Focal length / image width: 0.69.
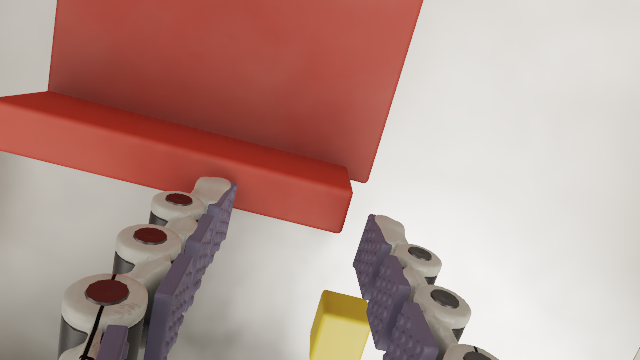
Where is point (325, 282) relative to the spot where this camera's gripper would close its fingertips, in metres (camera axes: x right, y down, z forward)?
(0.012, 0.040, 0.126)

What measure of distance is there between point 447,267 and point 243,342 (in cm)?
13.6

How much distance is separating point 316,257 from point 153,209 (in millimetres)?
155

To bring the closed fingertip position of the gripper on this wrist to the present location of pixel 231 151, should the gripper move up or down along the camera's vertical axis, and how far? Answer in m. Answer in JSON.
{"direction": "up", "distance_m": 0.033}

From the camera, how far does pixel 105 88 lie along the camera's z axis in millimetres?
185

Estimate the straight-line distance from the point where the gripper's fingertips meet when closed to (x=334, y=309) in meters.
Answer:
0.057

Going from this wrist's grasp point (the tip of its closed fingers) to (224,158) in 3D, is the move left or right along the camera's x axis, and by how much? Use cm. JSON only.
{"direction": "left", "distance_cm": 2.5}

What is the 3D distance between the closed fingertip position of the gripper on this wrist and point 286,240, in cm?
12.1

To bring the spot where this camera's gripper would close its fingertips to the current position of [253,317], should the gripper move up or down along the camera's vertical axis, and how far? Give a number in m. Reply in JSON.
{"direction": "down", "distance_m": 0.063}

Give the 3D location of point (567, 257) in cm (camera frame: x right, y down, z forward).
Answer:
(14.8, 4.7, 26.9)

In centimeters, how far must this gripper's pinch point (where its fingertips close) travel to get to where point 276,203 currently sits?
2.1

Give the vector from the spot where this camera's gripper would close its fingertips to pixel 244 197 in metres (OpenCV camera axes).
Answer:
(-0.019, -0.016, 0.013)

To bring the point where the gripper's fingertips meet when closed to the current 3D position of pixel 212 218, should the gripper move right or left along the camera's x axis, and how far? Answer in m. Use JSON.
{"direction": "left", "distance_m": 0.022}

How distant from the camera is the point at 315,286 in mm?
275

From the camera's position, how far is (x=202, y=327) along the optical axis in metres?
0.283

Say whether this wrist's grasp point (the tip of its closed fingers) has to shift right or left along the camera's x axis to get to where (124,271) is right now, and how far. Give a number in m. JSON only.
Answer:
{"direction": "left", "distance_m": 0.037}

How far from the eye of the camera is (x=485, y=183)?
25.7 cm

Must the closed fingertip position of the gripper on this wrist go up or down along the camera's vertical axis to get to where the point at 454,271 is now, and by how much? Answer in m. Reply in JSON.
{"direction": "down", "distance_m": 0.033}

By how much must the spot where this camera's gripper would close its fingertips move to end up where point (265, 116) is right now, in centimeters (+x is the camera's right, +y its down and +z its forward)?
(-1.4, -4.9, 4.0)

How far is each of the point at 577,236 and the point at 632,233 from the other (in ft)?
0.106
